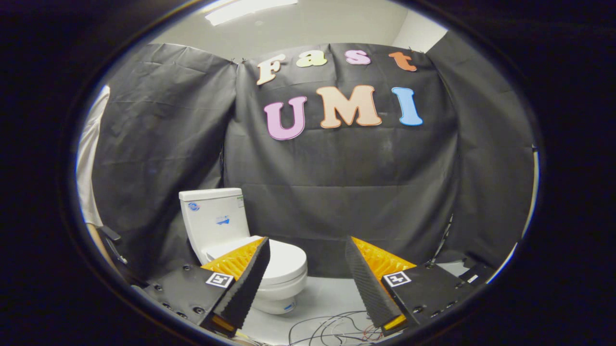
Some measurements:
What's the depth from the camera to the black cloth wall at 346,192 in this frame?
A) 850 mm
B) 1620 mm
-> A) 850 mm
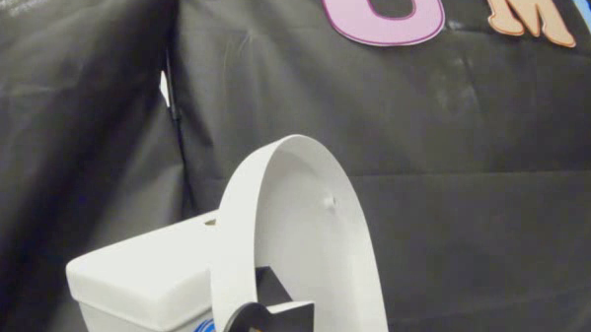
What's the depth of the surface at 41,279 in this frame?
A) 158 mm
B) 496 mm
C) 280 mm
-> C) 280 mm
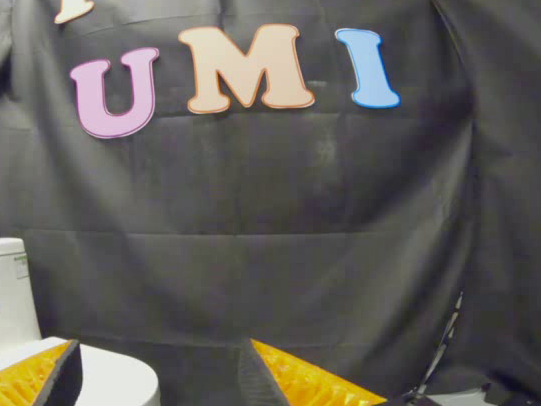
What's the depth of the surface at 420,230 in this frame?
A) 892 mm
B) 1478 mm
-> A) 892 mm
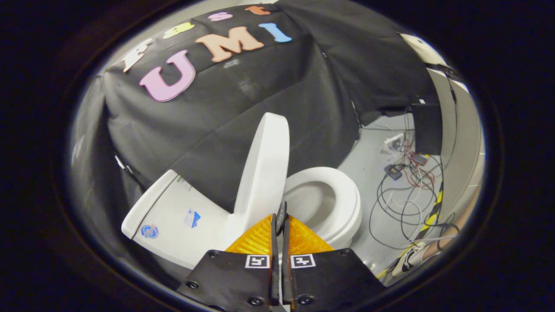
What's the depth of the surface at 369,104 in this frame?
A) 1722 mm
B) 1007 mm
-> B) 1007 mm
